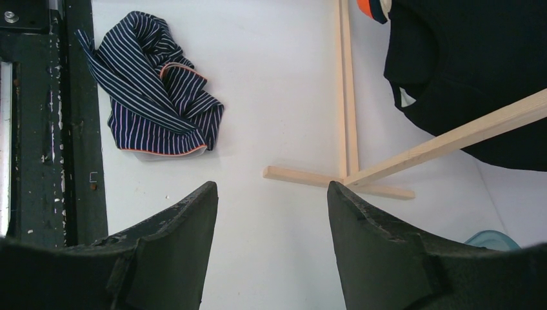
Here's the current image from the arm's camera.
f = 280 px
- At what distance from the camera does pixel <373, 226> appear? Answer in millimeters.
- Approx. 87 millimeters
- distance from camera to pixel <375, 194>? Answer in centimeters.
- Approx. 47.0 centimeters
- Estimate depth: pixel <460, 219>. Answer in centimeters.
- Approx. 53.3 centimeters
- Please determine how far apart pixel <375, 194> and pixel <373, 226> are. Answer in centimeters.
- Approx. 41.0 centimeters
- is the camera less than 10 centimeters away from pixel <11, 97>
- No
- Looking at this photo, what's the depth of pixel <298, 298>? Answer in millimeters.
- Approx. 378 millimeters
